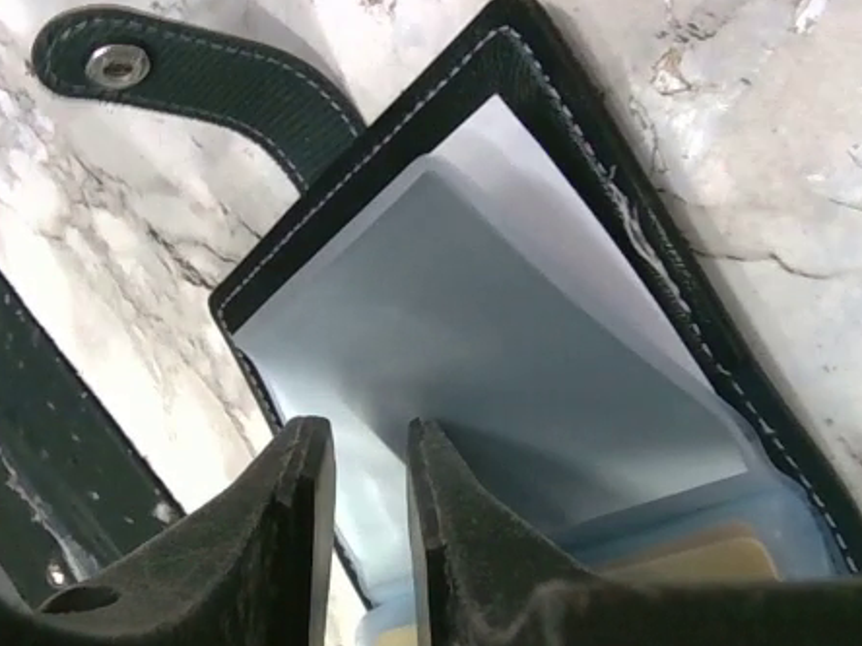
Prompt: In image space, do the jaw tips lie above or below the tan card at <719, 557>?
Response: Above.

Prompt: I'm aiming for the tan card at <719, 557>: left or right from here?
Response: Right.

